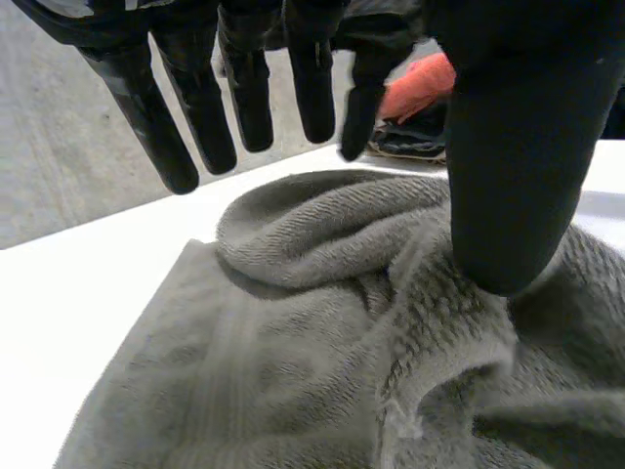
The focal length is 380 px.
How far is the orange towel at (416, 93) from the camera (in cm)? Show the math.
Real size ~ 5.4 cm
Endpoints: (405, 75), (424, 106)
Apparent size = sqrt((424 - 405)**2 + (106 - 75)**2) = 36 px
Distance = focal length * real size / apparent size = 380 * 5.4 / 36 = 57.0 cm
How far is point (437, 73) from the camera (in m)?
0.516
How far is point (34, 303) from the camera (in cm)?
36.3
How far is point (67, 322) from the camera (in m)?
0.317
